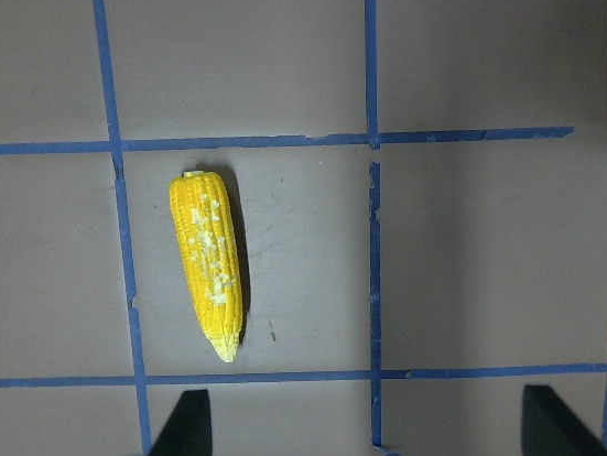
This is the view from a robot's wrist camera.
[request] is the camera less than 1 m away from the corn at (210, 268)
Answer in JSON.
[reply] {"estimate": true}
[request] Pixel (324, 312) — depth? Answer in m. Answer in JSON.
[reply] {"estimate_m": 0.510}
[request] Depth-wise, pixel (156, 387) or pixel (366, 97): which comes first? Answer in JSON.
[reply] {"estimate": "pixel (366, 97)"}
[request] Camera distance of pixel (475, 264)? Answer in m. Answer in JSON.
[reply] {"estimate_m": 0.490}
